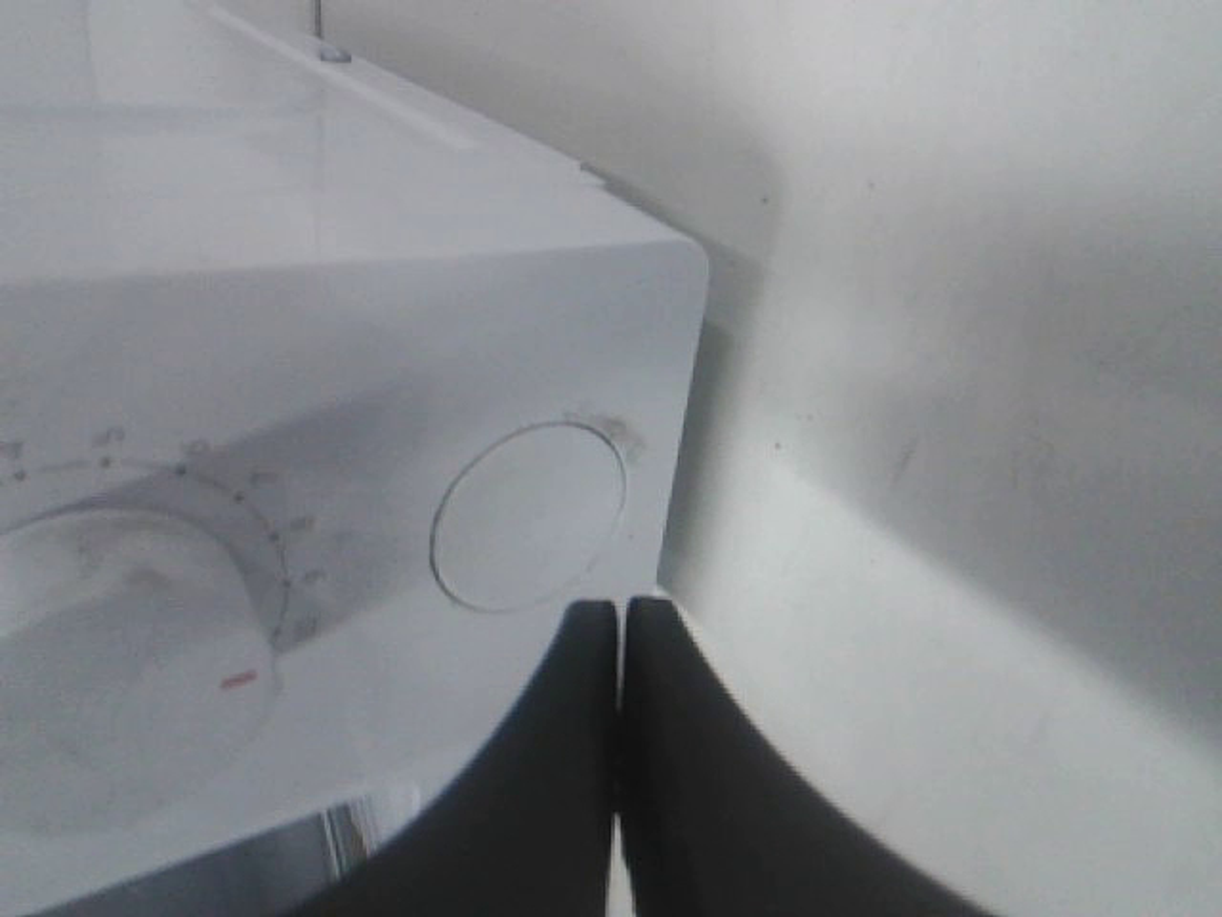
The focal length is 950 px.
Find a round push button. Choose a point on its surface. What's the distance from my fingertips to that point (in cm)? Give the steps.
Where the fingertips would meet: at (613, 669), depth ≈ 12.0 cm
Round push button: at (529, 518), depth ≈ 15.2 cm
Ahead = object depth - fingertip depth = 15.2 - 12.0 = 3.2 cm
Right of the fingertips ≈ -1.3 cm
Down from the fingertips ≈ -1.6 cm
Distance = √(ahead² + right² + down²) = √(3.2² + (-1.3)² + (-1.6)²) = 3.8 cm
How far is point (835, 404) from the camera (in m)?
0.154
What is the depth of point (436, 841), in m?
0.068
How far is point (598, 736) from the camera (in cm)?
8.6
